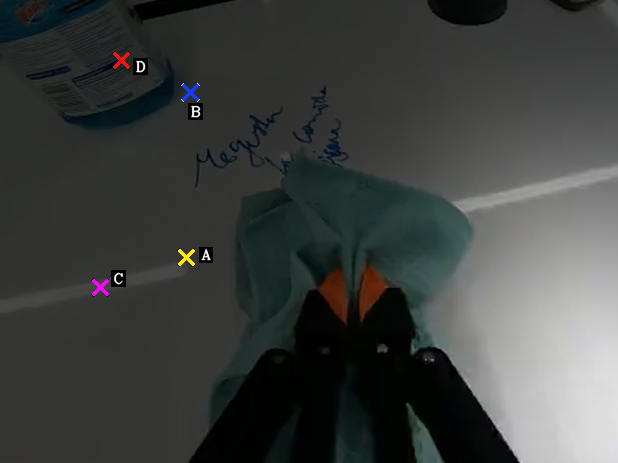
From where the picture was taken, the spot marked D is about twenty-eight centimetres away.
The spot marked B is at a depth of thirty-three centimetres.
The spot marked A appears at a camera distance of twenty-five centimetres.
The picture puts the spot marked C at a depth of twenty-six centimetres.
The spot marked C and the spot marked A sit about seven centimetres from each other.
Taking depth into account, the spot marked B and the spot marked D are seven centimetres apart.
